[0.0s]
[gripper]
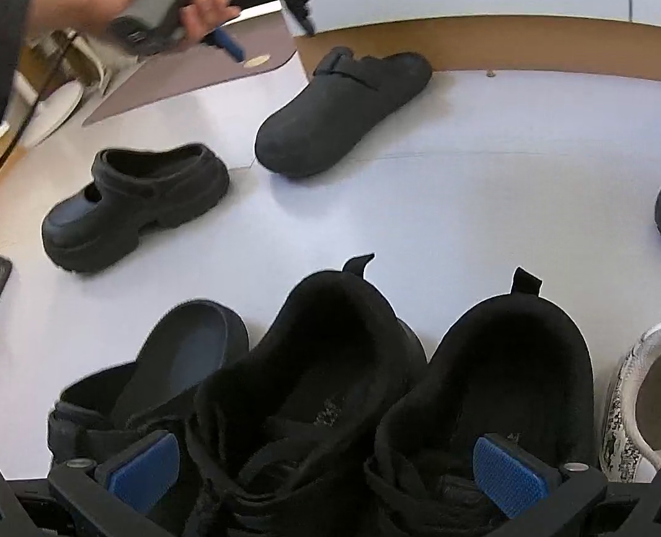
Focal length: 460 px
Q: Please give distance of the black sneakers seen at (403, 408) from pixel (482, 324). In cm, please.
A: roughly 6.0cm
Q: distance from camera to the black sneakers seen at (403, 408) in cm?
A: roughly 19.9cm
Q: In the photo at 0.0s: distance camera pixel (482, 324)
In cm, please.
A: roughly 22.0cm
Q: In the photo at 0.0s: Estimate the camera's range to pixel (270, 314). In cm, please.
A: roughly 39.7cm
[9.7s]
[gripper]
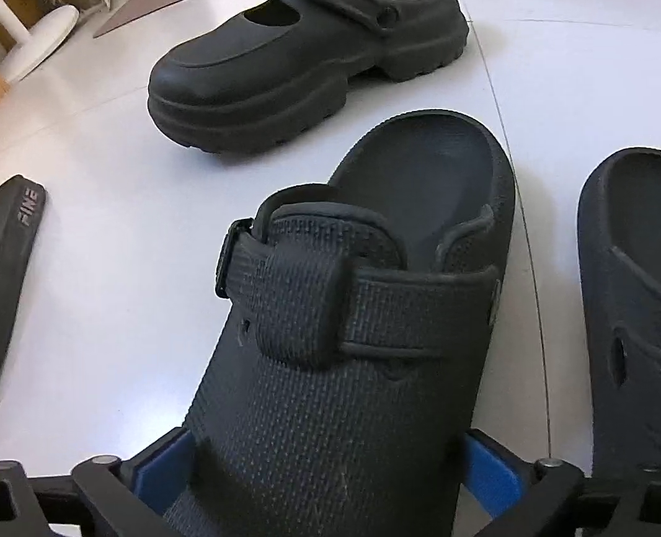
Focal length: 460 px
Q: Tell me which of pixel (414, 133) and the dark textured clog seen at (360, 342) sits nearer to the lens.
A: the dark textured clog seen at (360, 342)
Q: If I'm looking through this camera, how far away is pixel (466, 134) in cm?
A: roughly 20.0cm
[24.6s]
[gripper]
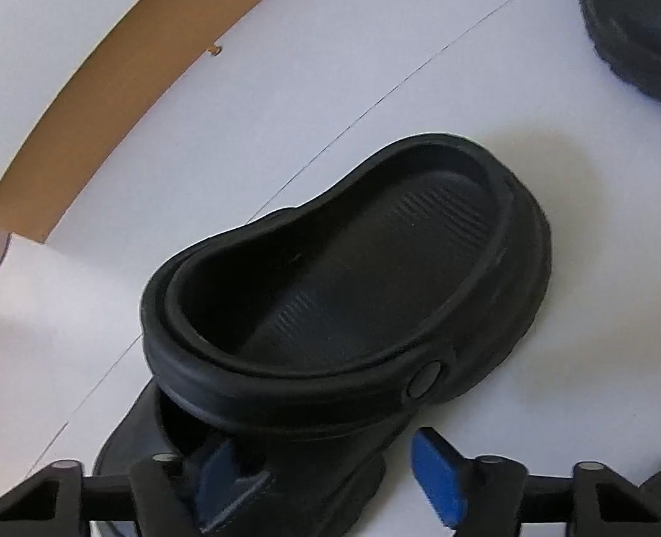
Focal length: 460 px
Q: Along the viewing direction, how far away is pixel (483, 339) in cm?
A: roughly 13.8cm
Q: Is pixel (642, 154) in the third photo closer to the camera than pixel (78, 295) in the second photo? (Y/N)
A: Y
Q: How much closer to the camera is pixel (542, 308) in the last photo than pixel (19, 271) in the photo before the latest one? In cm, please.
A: 13.6cm
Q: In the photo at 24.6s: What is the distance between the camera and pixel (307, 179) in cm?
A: roughly 28.4cm
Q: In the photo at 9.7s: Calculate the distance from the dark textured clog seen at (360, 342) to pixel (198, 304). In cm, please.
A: roughly 16.4cm
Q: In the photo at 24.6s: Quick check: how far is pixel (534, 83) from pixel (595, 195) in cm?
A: roughly 7.9cm
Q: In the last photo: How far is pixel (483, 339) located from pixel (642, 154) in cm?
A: roughly 14.3cm
